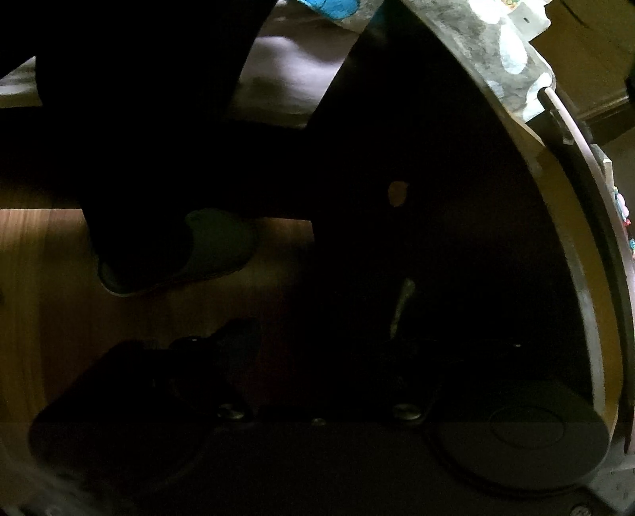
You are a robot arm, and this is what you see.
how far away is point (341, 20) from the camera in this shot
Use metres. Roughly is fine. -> about 0.20 m
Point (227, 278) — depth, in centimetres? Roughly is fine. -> about 45 cm
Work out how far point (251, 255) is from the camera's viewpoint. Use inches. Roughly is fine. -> about 19 in
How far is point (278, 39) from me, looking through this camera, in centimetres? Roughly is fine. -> about 22 cm
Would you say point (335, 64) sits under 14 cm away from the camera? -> nope
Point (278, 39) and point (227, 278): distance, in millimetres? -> about 351 mm
